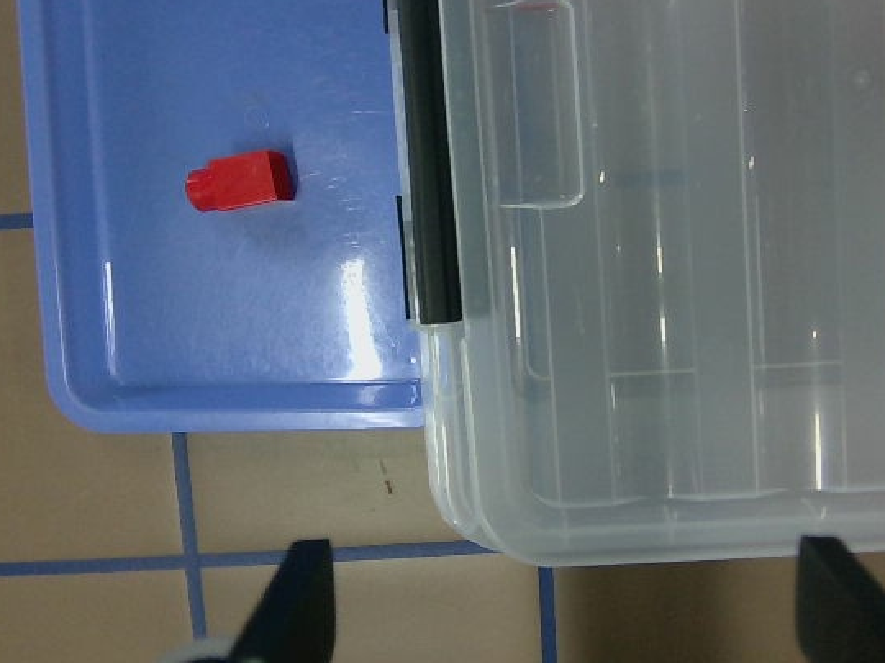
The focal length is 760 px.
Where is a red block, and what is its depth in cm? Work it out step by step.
Pixel: (249, 179)
Endpoints: (185, 190), (289, 172)
Apparent size = √((289 - 185)² + (190 - 172)²) = 106 px
Real size ≈ 6.2 cm
Depth = focal length · real size / apparent size = 760 · 6.2 / 106 = 44.5 cm
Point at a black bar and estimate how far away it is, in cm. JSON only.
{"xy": [438, 298], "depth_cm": 31.0}
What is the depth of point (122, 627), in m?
0.517
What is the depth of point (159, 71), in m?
0.480
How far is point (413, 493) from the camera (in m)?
0.504
